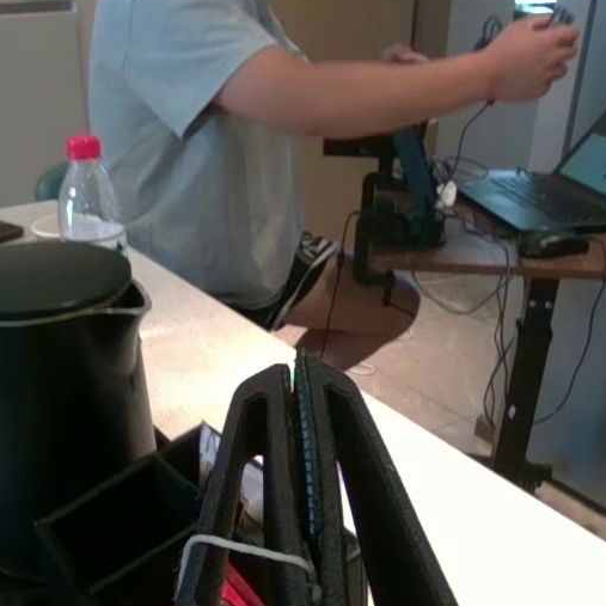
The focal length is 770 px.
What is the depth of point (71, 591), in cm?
40.7
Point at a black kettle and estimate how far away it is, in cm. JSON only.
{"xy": [40, 304], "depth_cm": 41.9}
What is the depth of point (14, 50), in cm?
204.6
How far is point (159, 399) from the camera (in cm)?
70.9
